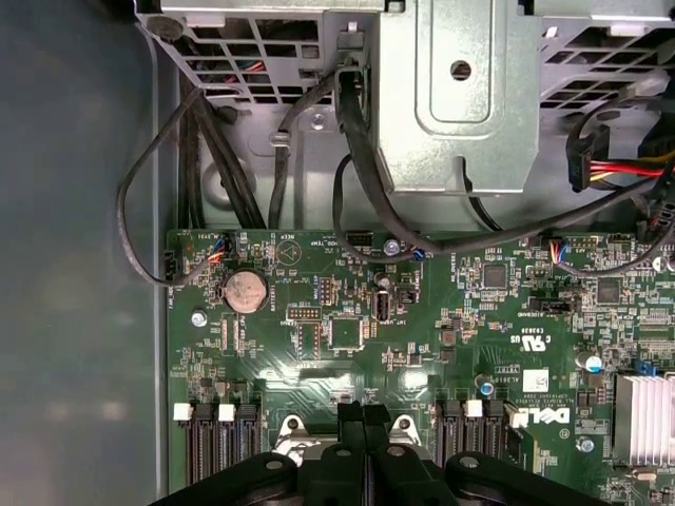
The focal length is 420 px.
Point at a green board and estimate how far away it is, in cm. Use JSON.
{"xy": [314, 350], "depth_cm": 20.7}
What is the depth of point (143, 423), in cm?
18.8
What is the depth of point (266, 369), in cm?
20.7
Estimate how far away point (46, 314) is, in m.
0.123
